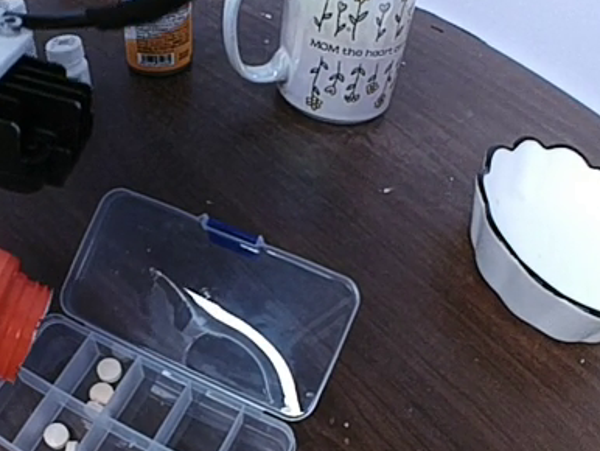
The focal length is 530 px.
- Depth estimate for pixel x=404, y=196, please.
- Roughly 334 millimeters.
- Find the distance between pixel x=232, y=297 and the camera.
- Looks like 233 millimeters.
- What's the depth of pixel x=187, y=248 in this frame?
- I'd estimate 236 millimeters.
